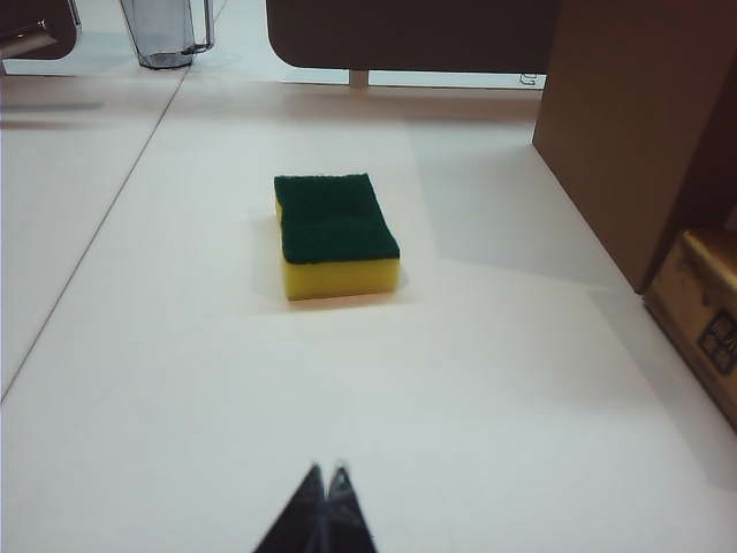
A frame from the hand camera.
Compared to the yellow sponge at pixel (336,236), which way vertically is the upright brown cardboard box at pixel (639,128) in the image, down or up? up
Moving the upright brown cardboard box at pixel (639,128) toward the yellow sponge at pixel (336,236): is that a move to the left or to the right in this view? left
